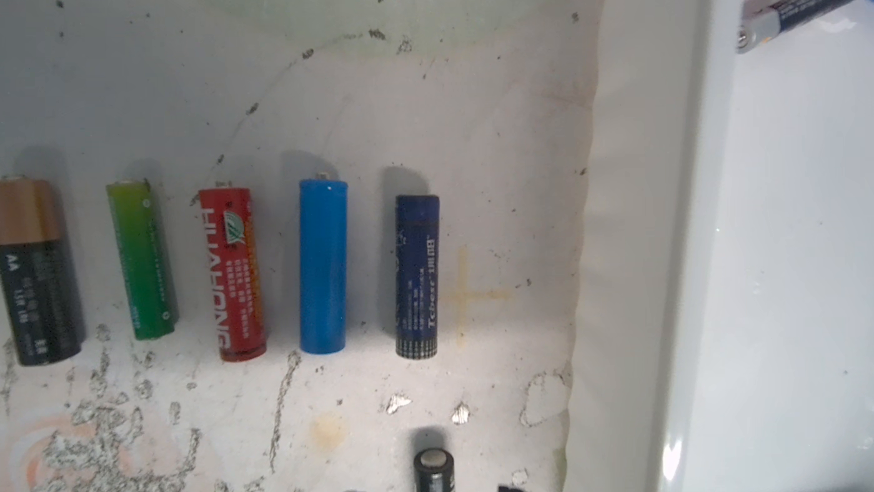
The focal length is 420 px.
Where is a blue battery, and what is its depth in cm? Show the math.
Location: (417, 209)
Edge pixels: (417, 195), (417, 359)
Size in the image = 359 − 195 = 164 px
True size ≈ 4.7 cm
Distance from the camera = focal length × true size / size in the image = 420 × 4.7 / 164 = 12.0 cm
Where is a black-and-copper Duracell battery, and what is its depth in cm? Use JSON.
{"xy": [17, 199], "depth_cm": 11.1}
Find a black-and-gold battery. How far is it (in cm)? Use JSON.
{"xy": [434, 462], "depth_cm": 14.0}
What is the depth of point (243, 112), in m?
0.125
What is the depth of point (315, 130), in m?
0.128
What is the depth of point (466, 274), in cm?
14.0
